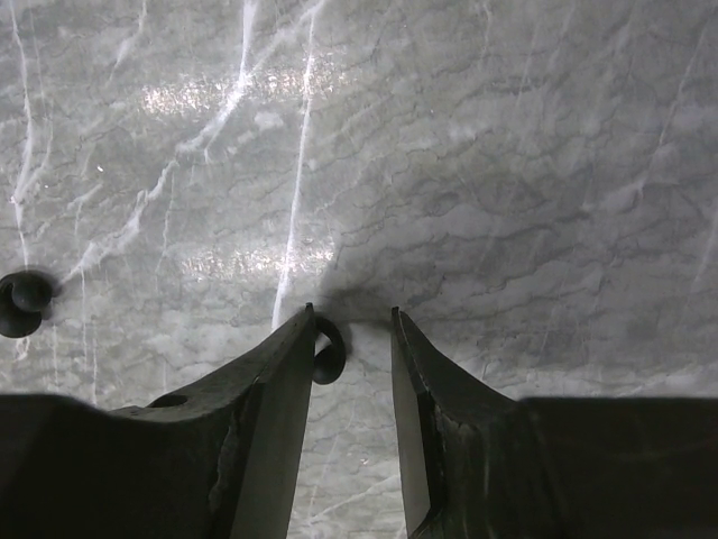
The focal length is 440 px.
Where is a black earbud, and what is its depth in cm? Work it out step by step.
Position in the image: (26, 291)
Opposite edges: (26, 271), (26, 335)
Span in pixels = 335 - 271 = 64 px
Actual span ~ 2.6 cm
Distance from the camera = focal length * actual span / span in pixels = 440 * 2.6 / 64 = 17.9 cm
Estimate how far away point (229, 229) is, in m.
0.152
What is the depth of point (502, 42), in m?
0.116
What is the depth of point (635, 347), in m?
0.141
